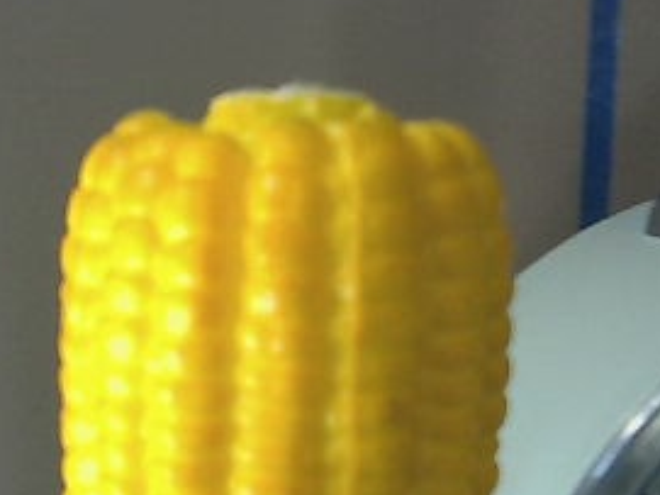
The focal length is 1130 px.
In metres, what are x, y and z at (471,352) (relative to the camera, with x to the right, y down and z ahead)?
(0.014, 0.011, 0.118)

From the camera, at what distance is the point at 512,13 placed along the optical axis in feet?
1.21

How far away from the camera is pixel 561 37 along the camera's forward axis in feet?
1.22

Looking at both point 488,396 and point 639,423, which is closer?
point 488,396

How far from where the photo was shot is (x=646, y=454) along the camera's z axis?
9.60 inches

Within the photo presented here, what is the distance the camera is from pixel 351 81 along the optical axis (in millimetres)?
360

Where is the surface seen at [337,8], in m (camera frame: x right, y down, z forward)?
(0.002, -0.073, 0.358)

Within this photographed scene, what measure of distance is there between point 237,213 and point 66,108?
9.73 inches

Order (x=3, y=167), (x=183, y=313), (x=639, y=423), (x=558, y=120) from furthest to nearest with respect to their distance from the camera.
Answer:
(x=558, y=120) > (x=3, y=167) > (x=639, y=423) > (x=183, y=313)

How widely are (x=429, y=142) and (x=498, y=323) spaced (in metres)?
0.02

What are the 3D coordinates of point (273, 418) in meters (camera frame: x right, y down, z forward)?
(-0.005, 0.017, 0.110)

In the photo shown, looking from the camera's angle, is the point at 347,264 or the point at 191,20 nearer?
the point at 347,264

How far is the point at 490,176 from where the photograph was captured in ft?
0.40

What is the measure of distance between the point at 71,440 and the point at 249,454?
23 mm

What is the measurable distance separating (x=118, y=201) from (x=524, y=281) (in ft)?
0.78

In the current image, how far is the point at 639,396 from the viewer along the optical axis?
0.819 ft

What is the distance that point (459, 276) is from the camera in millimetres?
116

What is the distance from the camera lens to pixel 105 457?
115 mm

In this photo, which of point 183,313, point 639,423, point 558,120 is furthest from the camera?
point 558,120

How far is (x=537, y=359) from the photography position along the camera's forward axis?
0.974 ft

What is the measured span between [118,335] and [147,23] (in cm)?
24.8

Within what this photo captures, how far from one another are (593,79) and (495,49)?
0.108 ft

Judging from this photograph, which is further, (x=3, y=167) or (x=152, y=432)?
(x=3, y=167)
